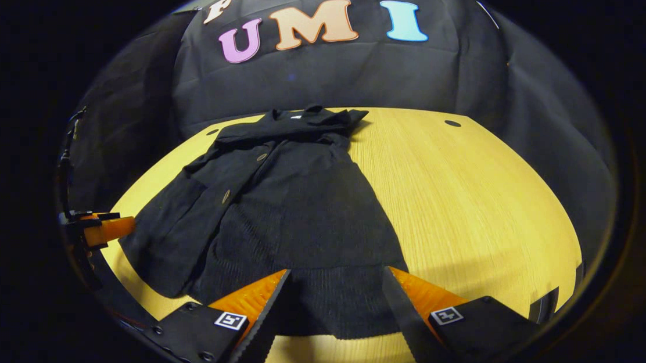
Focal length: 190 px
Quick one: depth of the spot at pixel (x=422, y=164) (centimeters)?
~27 cm
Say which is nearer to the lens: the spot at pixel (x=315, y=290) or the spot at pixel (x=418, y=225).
The spot at pixel (x=315, y=290)
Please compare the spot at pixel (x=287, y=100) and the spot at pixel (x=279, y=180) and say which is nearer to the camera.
The spot at pixel (x=279, y=180)
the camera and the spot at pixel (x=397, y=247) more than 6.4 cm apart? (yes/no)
Yes
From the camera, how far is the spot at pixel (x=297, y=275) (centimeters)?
~14 cm
